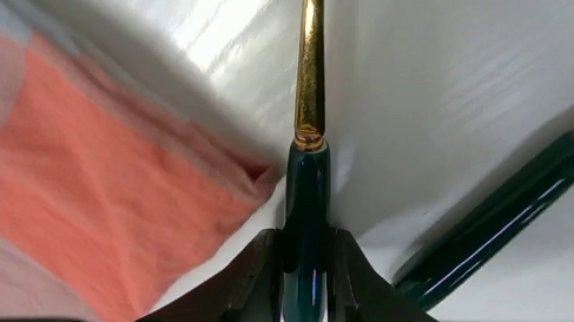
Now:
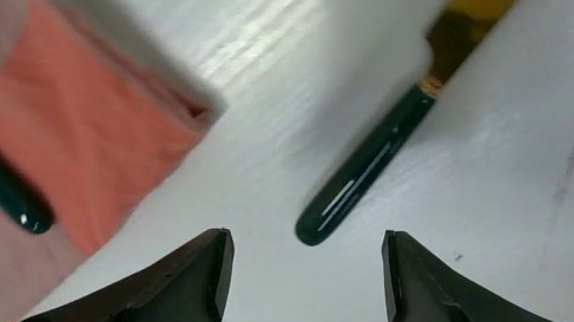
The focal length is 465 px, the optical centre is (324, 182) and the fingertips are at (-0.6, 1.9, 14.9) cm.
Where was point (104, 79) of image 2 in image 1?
[136, 144]
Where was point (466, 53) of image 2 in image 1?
out of view
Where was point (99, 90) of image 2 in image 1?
[129, 158]
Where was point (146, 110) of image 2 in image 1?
[194, 180]
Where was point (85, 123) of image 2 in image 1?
[113, 196]
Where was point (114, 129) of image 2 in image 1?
[152, 202]
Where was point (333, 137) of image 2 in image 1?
[437, 197]
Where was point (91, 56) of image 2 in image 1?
[115, 115]
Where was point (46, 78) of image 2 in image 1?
[58, 144]
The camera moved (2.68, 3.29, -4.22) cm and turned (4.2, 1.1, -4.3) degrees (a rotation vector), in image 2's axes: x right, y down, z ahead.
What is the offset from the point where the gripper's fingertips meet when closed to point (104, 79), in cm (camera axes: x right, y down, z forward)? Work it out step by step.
Match in image 1: (136, 144)
Lens distortion: small
With the camera's turn undone = (136, 144) rotated by (-4.2, -1.1, 4.3) degrees = (129, 164)
Parallax in y = 164 - 79 = 85 px
Pixels from centre = 164 - 182 = -18 px
Depth = (focal length * move down - pixels from centre * move ahead) / parallax = (465 * 3.29 - (-18) * (-4.22)) / 85 = (1529.85 - 75.96) / 85 = 1453.89 / 85 = 17.1 cm
Right of the camera = (x - centre x) * depth / focal length = (104 - 324) * 17.1 / 465 = -8.1 cm
Down from the camera = (y - centre y) * depth / focal length = (79 - 182) * 17.1 / 465 = -3.8 cm
Offset = (right, down, depth) - fingertips = (-8.1, -3.8, 17.1) - (-0.6, 1.9, 14.9) = (-7.5, -5.7, 2.2) cm
Would closing now pinch that exact spot? no
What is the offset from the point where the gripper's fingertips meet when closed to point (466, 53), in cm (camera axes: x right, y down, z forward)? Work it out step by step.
Match in image 1: out of view, so can't triangulate
Estimated depth ~ 14.4 cm
Right of the camera = (x - centre x) * depth / focal length = (466 - 324) * 14.4 / 465 = 4.4 cm
Down from the camera = (y - centre y) * depth / focal length = (53 - 182) * 14.4 / 465 = -4.0 cm
Offset = (right, down, depth) - fingertips = (4.4, -4.0, 14.4) - (-0.6, 1.9, 14.9) = (5.0, -5.9, -0.5) cm
Would closing now pinch that exact spot? no
